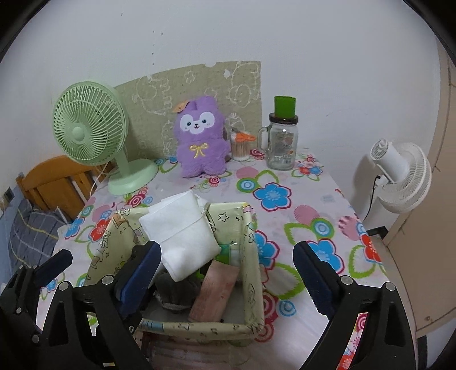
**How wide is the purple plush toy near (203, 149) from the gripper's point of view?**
I'd put it at 12.0 cm.

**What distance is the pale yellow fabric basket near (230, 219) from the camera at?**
Around 22.8 cm.

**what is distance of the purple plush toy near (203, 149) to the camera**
Roughly 41.2 cm.

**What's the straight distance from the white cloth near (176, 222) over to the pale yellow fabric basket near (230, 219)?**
approx 7.4 cm

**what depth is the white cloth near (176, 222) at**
Looks like 18.3 cm.

